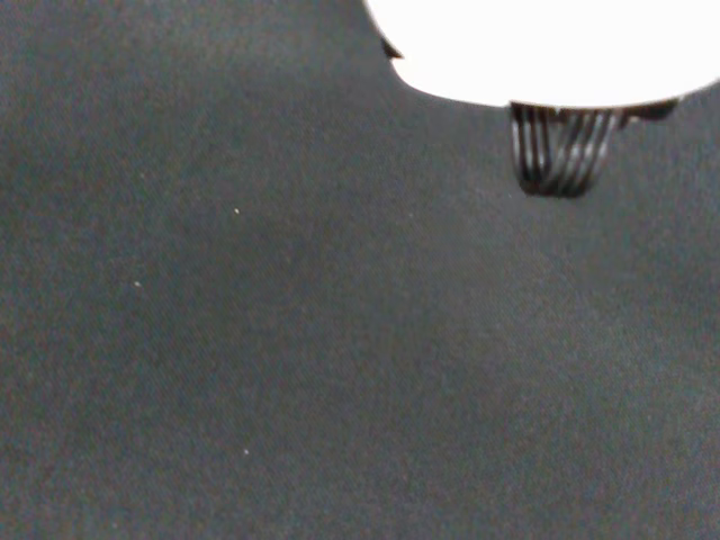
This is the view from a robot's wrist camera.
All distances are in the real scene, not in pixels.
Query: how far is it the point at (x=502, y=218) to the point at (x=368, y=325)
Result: about 0.045 m
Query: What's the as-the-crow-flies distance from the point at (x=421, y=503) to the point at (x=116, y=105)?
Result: about 0.119 m
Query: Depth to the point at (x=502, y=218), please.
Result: about 0.175 m
